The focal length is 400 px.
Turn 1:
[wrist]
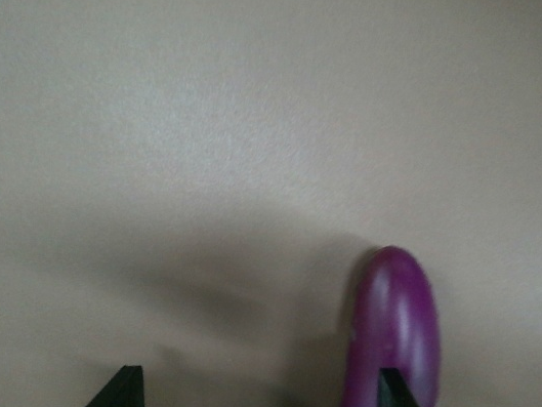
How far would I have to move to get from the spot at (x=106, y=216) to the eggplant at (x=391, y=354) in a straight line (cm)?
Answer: Around 13.6 cm
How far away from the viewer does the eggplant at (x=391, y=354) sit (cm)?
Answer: Around 15.9 cm
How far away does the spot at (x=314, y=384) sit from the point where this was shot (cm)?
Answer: Around 18.7 cm
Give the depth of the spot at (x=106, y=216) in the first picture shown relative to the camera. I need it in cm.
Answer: Around 17.8 cm
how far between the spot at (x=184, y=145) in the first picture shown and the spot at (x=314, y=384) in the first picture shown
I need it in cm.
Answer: Around 12.8 cm
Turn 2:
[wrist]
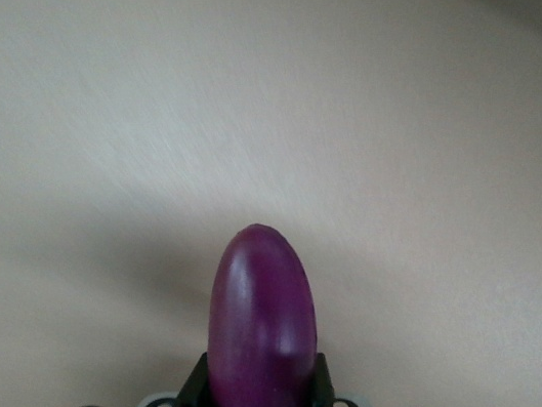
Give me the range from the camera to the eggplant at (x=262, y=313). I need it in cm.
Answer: Around 12.2 cm
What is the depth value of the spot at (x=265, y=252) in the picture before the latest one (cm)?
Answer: Around 18.4 cm
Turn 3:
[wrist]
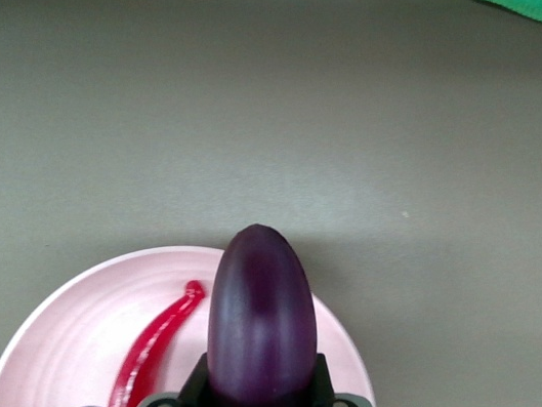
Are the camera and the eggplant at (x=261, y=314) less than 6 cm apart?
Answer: No
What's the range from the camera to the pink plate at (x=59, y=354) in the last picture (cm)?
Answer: Around 20.8 cm
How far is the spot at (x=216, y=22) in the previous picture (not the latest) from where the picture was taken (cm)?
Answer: Around 19.8 cm
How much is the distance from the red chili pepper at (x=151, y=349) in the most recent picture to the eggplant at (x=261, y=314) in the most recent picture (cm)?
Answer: Around 11.4 cm
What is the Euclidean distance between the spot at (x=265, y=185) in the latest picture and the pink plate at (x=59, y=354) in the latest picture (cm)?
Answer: Around 14.2 cm
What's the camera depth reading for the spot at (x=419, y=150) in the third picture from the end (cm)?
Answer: Around 19.0 cm
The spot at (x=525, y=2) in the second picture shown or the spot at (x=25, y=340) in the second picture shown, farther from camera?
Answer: The spot at (x=525, y=2) in the second picture shown
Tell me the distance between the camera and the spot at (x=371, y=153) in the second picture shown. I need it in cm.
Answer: Around 20.6 cm
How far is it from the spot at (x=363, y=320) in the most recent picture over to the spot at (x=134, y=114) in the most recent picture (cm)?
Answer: Around 17.7 cm
